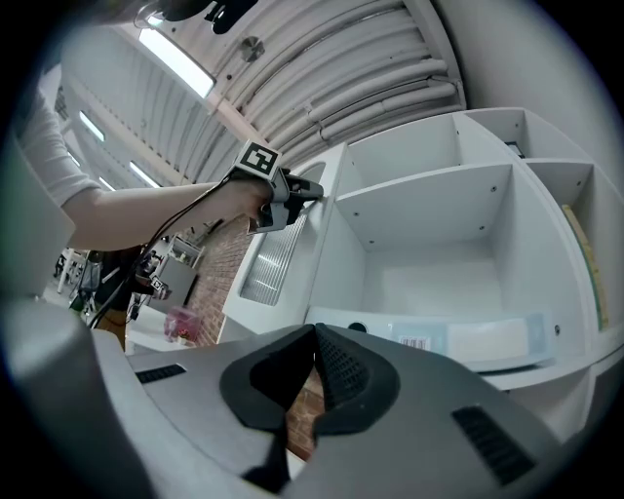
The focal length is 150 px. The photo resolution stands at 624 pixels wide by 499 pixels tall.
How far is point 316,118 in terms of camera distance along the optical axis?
35.22 inches

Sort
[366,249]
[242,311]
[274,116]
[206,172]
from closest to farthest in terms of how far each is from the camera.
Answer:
[242,311], [366,249], [274,116], [206,172]

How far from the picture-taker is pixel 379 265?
1.508 feet

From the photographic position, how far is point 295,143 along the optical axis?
1.174 meters

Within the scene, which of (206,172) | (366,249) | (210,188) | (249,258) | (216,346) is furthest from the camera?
(206,172)

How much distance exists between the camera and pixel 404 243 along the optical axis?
0.413m

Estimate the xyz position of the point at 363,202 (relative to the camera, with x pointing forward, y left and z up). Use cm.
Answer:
(33.3, -11.7, 10.9)

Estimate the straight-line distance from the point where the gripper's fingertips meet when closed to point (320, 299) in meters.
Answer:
0.169

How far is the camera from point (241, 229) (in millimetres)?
1870

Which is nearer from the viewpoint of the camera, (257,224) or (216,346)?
(216,346)

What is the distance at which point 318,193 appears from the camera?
329mm

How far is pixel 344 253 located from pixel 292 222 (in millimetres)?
150

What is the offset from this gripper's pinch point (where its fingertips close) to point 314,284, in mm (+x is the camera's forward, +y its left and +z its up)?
(155, -8, -12)

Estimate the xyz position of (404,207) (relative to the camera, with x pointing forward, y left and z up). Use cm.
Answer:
(30.5, -20.9, 9.5)

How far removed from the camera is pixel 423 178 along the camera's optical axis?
0.768 ft

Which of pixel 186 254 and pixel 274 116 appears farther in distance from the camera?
pixel 186 254

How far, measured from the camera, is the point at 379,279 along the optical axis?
0.437m

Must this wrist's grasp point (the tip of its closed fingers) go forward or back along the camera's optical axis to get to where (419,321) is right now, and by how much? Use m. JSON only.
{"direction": "forward", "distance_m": 0.031}

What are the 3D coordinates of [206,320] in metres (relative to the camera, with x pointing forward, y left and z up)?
(1.214, 1.093, -0.735)

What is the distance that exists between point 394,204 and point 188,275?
9.807 ft

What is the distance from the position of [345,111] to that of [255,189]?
1369 mm

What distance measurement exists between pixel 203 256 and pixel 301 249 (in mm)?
3460

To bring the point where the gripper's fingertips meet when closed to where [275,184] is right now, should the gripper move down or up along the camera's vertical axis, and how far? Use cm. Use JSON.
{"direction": "up", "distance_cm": 16.7}

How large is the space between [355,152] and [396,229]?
0.358 meters

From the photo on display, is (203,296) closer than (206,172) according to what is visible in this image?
Yes

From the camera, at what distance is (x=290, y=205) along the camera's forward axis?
301 mm

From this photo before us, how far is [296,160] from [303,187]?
121.2 cm
